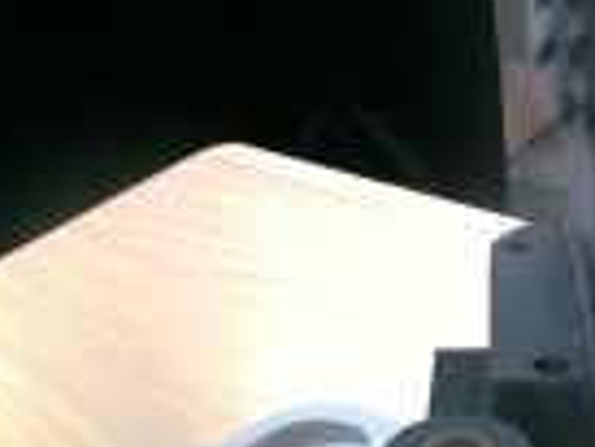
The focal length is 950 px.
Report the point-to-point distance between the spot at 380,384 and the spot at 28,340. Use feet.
0.7 feet
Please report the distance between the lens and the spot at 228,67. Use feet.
5.5 feet
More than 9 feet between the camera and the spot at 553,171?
no
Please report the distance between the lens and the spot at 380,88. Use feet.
5.4 feet
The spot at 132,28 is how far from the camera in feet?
5.1 feet
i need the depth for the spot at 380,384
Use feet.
1.4 feet
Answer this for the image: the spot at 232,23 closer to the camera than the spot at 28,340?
no
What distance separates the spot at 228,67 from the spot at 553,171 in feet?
2.5 feet
